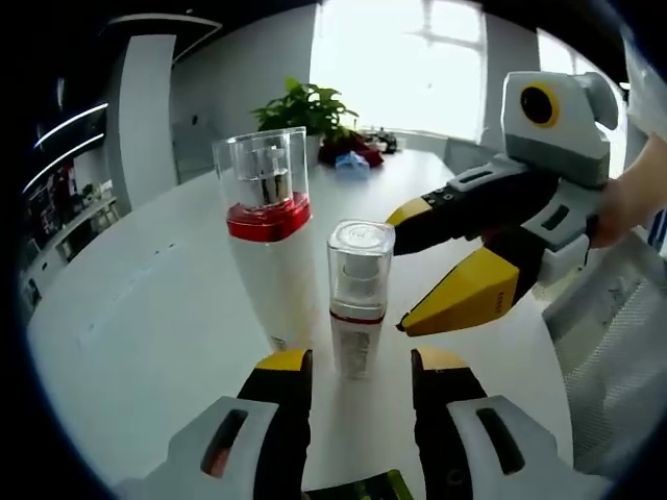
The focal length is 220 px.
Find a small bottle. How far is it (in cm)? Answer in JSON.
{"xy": [360, 244], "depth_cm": 9.2}
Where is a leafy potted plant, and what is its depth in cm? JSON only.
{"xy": [311, 106], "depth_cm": 64.6}
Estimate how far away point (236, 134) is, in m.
1.934
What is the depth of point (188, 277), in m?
0.239
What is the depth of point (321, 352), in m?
0.174
